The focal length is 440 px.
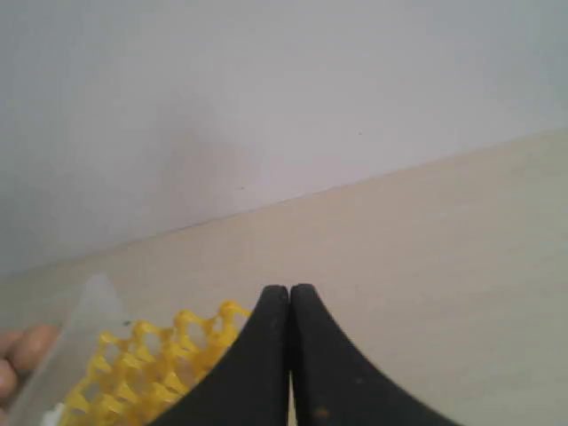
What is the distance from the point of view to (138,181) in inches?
27.57

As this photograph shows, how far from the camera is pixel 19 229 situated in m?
0.73

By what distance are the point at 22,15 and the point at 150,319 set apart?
436mm

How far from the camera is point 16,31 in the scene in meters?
0.60

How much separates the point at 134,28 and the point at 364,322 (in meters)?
0.48

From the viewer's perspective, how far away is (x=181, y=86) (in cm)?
63.3

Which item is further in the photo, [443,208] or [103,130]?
[103,130]

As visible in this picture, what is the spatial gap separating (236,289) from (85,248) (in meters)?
0.36

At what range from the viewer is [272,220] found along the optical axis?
25.70 inches

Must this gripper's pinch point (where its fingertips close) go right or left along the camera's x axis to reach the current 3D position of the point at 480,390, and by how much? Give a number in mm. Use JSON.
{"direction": "right", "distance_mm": 144}

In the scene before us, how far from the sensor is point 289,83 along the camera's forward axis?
63.6cm

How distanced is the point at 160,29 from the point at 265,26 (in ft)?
0.47

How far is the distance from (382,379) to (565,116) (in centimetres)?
73.9

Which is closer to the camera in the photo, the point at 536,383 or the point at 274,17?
the point at 536,383

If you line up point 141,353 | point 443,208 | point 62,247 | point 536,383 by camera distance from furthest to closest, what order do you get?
point 62,247 → point 443,208 → point 141,353 → point 536,383

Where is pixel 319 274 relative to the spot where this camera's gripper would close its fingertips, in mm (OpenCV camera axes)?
(40, 56, 379)

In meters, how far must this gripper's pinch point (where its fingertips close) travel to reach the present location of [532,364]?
0.30

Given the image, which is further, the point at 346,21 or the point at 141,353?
the point at 346,21

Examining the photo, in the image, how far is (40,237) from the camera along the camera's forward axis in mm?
741

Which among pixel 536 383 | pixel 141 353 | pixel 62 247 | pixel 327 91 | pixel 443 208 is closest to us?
pixel 536 383

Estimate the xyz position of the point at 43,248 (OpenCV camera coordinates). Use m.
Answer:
(-0.406, 0.088, 0.751)

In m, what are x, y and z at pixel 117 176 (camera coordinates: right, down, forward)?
(-0.261, -0.032, 0.695)

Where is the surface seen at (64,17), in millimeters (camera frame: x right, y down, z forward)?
(-291, -239, 589)

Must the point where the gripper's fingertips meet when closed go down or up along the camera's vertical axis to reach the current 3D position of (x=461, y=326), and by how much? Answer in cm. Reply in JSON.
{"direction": "down", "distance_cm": 7.9}

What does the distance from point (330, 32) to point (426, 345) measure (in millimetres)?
426

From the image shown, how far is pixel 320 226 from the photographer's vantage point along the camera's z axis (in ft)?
1.96

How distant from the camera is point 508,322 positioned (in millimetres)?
373
